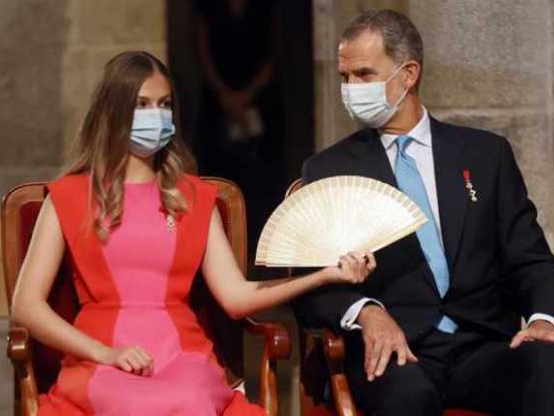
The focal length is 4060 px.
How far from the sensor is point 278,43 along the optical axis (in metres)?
23.6

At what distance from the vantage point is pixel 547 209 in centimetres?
1504

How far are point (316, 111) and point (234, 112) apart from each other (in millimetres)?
6688

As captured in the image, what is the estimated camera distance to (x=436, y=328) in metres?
12.4

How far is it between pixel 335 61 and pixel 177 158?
170 inches

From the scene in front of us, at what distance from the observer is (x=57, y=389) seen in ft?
38.5

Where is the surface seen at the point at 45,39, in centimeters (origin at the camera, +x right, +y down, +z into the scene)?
(-112, -81, 1961)

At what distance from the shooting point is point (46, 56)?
19.6m

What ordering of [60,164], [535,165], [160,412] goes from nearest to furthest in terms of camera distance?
[160,412], [535,165], [60,164]

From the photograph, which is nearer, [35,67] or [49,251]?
[49,251]

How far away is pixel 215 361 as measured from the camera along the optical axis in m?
12.1

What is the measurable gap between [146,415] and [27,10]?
28.9 ft

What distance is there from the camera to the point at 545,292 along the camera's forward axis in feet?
40.3

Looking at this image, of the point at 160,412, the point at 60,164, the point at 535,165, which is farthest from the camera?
the point at 60,164

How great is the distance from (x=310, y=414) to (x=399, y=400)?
2.32 feet

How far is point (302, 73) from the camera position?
24.1m

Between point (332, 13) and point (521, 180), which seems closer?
point (521, 180)

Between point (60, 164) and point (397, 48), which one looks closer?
point (397, 48)

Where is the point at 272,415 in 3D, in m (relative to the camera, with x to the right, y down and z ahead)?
(-0.01, 0.61, 11.95)

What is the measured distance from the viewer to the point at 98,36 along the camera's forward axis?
19049mm

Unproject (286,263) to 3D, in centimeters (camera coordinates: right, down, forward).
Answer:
(3, 16, 1174)

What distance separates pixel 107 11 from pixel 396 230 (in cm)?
738

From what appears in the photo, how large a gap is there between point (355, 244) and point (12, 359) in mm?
1050
